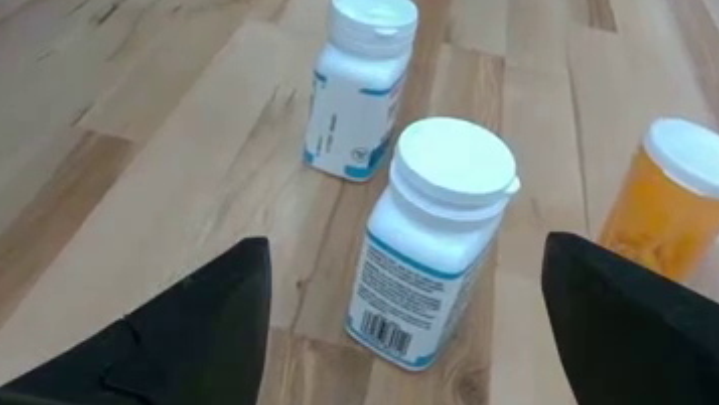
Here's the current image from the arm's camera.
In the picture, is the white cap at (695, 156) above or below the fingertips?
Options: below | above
above

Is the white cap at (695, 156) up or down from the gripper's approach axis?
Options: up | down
down

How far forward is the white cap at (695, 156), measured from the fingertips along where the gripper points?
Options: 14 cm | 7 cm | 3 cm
14 cm

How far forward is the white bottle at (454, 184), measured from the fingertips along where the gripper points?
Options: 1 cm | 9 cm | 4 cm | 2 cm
9 cm

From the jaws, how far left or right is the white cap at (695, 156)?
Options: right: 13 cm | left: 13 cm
right: 13 cm

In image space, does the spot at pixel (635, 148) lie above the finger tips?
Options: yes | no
yes

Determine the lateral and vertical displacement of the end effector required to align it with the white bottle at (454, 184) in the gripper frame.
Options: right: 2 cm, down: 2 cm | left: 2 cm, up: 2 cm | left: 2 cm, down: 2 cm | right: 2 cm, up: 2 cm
right: 2 cm, down: 2 cm

